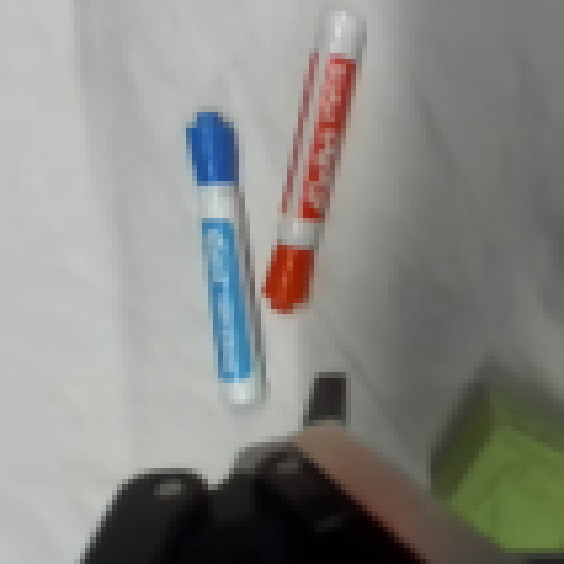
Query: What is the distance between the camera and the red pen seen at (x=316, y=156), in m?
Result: 0.27 m
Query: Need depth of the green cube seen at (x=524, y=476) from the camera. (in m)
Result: 0.23 m
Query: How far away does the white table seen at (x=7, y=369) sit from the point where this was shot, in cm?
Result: 32 cm
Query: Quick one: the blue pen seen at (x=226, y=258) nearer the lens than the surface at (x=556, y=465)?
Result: no
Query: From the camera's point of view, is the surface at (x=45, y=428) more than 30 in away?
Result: no
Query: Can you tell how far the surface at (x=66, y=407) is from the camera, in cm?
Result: 32 cm
